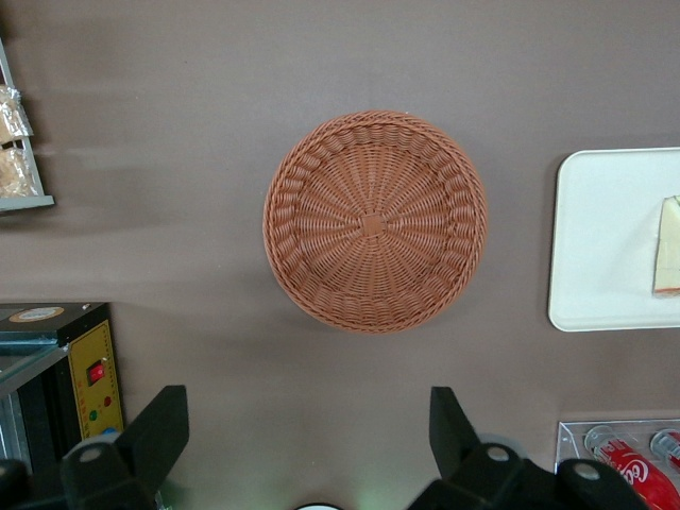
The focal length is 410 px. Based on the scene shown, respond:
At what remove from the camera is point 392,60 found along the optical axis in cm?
54.7

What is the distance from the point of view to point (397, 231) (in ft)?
1.915

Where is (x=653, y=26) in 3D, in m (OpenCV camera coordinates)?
(0.407, -0.307, 0.540)

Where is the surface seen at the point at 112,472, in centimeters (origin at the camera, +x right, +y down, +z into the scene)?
(-5.6, 5.1, 9.8)

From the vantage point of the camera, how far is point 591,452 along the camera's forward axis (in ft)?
2.143

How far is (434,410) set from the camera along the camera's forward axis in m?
0.139

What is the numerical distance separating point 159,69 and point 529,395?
72.4 cm

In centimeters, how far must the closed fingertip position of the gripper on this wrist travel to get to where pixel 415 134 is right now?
42.9

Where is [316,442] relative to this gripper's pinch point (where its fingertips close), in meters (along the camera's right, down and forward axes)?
(-0.031, 0.242, 0.502)

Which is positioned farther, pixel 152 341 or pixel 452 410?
pixel 152 341

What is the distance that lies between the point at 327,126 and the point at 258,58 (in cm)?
14.4

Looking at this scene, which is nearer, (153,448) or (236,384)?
(153,448)

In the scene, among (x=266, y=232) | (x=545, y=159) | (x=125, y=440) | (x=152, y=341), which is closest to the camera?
(x=125, y=440)

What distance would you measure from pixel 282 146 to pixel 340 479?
1.768 ft

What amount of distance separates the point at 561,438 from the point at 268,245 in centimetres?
56.0

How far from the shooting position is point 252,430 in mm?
660

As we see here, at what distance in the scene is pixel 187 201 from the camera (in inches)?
23.03

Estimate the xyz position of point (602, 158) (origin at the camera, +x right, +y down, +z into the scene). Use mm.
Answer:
(363, -142, 572)

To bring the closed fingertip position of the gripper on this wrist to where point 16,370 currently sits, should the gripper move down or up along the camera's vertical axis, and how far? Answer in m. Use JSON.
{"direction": "down", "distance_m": 0.067}

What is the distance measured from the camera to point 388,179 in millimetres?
567

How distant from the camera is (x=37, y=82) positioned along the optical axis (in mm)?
551

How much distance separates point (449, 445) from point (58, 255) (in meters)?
0.660

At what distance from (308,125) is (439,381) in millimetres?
431

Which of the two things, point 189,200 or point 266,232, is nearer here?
point 266,232

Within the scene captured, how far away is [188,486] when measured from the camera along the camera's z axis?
68.1 centimetres

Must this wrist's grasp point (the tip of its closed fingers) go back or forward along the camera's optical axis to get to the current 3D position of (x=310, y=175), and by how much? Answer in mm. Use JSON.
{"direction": "forward", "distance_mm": 398}

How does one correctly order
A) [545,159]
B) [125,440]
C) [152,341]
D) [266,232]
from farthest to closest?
[152,341] → [545,159] → [266,232] → [125,440]
